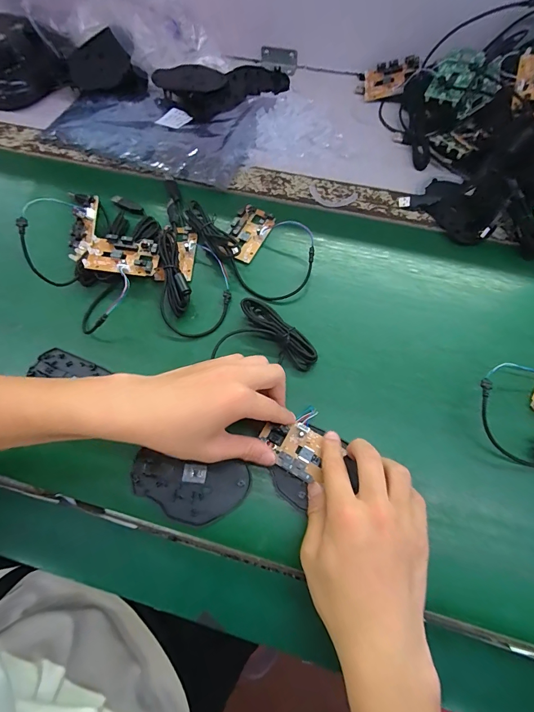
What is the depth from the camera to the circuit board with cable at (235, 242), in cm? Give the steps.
Opposite edges: (185, 215), (314, 260)
Actual size across the view ≈ 16.3 cm
Size in the image = √((314 - 185)² + (260 - 215)²) = 137 px
Focal length ≈ 340 px
Distance from the camera = focal length × actual size / size in the image = 340 × 16.3 / 137 = 40.5 cm
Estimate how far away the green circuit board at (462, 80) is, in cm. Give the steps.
Opposite edges: (426, 88), (500, 87)
Actual size across the view ≈ 9.4 cm
Size in the image = √((500 - 426)² + (88 - 87)²) = 74 px
Distance from the camera = focal length × actual size / size in the image = 340 × 9.4 / 74 = 43.2 cm
